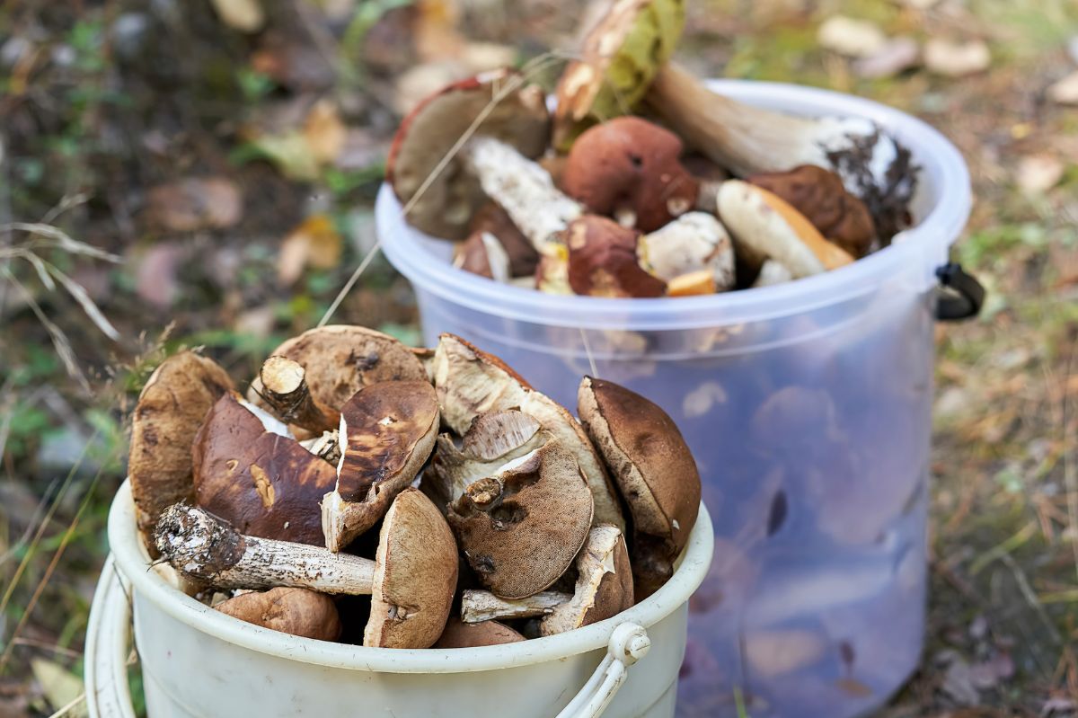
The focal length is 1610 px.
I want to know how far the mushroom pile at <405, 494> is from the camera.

60.5 centimetres.

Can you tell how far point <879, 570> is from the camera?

It's 90.8 centimetres away.

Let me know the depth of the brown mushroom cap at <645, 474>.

65.1 centimetres, roughly.

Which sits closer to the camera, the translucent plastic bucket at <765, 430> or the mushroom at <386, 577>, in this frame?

The mushroom sits closer.

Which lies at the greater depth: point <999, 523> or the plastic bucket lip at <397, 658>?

Looks like point <999, 523>.

